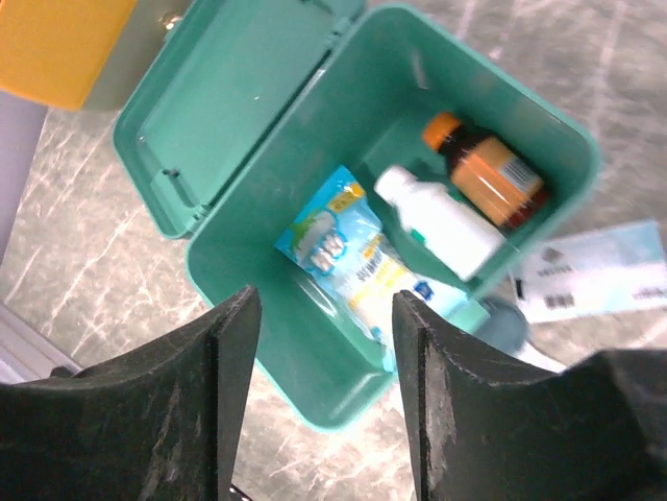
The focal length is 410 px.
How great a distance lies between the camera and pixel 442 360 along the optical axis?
80 mm

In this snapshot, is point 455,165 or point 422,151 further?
point 422,151

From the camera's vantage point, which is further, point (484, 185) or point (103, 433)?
point (484, 185)

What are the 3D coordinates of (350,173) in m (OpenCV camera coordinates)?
(0.008, -0.061, 0.341)

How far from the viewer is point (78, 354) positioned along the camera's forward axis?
0.487m

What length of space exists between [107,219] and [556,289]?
1.538 feet

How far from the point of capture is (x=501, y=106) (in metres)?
0.240

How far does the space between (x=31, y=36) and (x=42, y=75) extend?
0.030 metres

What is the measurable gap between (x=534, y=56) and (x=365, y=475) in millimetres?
371

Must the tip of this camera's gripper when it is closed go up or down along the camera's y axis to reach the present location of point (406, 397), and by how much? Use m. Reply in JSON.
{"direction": "down", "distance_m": 0.027}

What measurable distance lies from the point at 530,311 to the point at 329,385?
160mm

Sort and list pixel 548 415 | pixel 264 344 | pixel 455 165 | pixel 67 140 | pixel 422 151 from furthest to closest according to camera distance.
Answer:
pixel 67 140, pixel 422 151, pixel 455 165, pixel 264 344, pixel 548 415

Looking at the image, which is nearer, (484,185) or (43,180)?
(484,185)

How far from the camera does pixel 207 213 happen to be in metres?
0.268

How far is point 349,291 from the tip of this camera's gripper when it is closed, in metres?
0.187

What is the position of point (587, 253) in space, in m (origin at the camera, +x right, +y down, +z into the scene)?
(0.179, 0.004, 0.295)

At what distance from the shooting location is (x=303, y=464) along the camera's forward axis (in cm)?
37.5

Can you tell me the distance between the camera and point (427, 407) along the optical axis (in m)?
0.092

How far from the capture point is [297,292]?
36.4cm

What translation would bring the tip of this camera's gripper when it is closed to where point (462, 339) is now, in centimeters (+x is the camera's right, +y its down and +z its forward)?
(3.1, 0.4, -5.6)

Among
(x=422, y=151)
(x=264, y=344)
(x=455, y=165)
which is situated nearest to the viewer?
(x=264, y=344)

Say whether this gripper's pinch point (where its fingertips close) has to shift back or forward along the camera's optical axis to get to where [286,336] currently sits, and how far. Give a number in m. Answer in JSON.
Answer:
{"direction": "forward", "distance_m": 0.145}

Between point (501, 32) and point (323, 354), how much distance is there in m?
0.289

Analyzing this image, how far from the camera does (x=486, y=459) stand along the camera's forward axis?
2.40 inches

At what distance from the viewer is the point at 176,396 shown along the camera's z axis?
7.8 centimetres

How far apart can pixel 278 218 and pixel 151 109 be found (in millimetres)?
158

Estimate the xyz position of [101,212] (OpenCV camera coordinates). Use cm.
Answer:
(-28.2, -4.1, 47.9)
